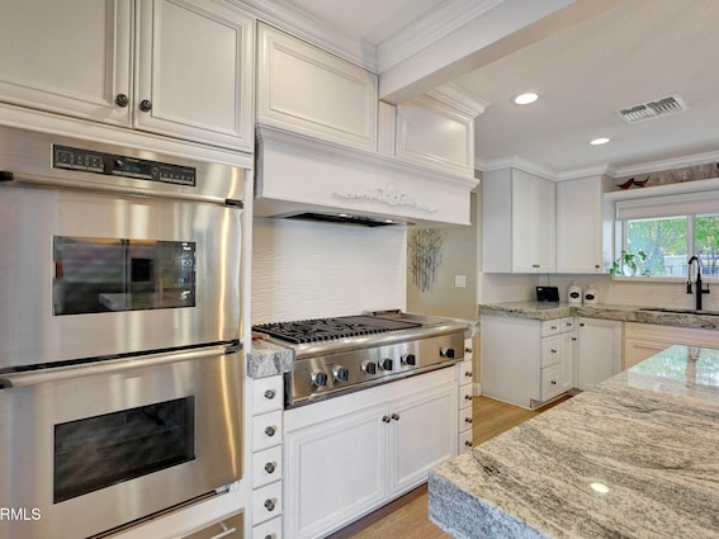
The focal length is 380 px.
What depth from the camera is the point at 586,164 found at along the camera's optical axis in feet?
12.5

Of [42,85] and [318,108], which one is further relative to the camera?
[318,108]

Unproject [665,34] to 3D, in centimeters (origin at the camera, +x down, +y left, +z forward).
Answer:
(-107, -139, 173)

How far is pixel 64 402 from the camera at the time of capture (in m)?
1.08

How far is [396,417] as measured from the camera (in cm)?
190

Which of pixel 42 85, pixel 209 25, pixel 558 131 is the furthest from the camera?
pixel 558 131

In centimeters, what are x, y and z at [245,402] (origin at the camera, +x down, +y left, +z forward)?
(51, 44, 144)

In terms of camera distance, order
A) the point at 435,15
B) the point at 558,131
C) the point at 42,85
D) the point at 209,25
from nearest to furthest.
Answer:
1. the point at 42,85
2. the point at 209,25
3. the point at 435,15
4. the point at 558,131

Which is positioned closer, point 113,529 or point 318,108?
point 113,529

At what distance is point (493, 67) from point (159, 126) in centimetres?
169

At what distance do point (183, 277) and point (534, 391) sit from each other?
127 inches

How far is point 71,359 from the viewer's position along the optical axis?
3.58 ft

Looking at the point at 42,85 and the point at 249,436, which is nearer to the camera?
the point at 42,85

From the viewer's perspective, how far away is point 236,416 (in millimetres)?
1404

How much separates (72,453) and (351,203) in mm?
1379

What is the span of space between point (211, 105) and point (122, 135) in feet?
1.08

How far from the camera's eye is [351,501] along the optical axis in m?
1.76

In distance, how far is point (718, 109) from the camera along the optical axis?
250 cm

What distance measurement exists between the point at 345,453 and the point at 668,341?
121 inches

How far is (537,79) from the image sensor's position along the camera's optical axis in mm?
2137

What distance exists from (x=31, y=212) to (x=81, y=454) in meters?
0.73

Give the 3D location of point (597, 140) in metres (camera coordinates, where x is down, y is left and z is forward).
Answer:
(-1.06, -1.94, 3.11)

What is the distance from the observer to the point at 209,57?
4.51 ft
